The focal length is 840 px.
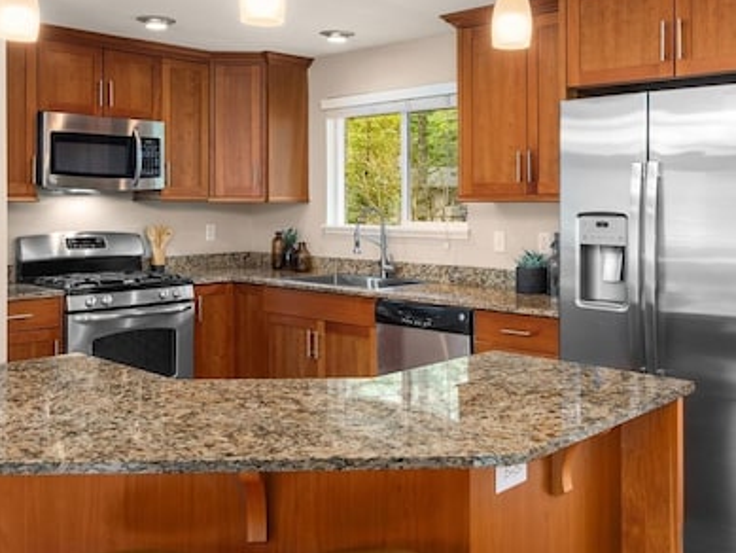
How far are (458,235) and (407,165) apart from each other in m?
0.61

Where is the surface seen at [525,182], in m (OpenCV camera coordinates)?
(0.74, -0.44, 3.97)

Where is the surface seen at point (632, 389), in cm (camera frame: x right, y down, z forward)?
(63, 27, 200)

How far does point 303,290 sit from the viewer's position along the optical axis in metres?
4.69

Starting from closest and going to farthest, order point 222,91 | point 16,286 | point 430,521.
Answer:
point 430,521 < point 16,286 < point 222,91

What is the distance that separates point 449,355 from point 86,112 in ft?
7.99

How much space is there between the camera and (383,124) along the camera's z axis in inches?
203

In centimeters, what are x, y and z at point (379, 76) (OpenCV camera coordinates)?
(7, -121, 507)

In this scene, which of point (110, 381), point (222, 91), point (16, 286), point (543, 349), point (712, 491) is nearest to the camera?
point (110, 381)

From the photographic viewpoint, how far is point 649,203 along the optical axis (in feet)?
9.93

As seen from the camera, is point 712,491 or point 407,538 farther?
point 712,491

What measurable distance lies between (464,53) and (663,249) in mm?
1651

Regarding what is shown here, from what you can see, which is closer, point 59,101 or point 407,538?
point 407,538

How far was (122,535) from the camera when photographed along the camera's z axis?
6.18 ft

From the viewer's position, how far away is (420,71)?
484 centimetres

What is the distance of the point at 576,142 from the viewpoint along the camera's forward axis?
3250 millimetres

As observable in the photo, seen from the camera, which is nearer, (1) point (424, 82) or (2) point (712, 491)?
(2) point (712, 491)

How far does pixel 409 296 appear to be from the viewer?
4.10m

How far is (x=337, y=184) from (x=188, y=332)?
1413mm

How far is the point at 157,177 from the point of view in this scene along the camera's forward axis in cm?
496

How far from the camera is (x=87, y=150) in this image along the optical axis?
4.65 m

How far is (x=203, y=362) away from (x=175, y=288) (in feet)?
1.64

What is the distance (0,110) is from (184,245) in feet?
6.79
